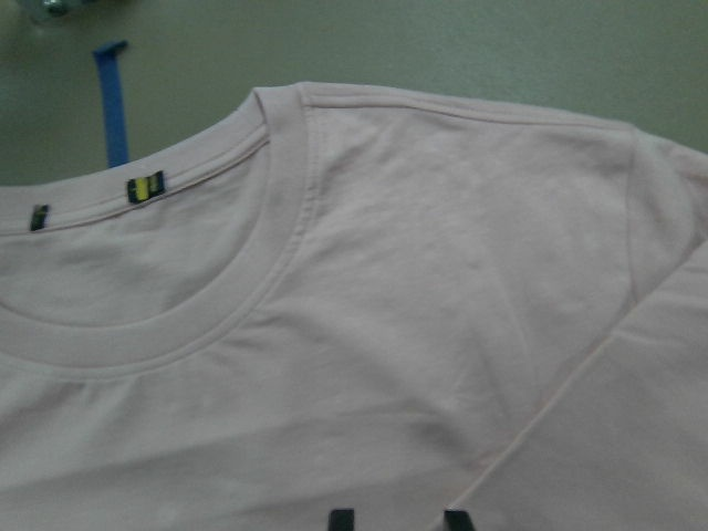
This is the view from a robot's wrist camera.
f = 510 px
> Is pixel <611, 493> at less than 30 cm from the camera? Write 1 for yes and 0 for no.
1
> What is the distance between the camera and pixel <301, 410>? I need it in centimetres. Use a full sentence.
Pixel <301, 410> is at a depth of 18.4 cm.
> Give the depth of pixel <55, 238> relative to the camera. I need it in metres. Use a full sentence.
Looking through the camera, pixel <55, 238> is about 0.222 m away.
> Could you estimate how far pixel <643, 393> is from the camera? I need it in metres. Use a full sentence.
From the lens, pixel <643, 393> is about 0.168 m away.
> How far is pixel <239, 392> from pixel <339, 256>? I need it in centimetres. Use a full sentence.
From pixel <239, 392> to pixel <339, 256> it is 6.3 cm.
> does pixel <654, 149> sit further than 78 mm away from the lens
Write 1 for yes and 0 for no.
1
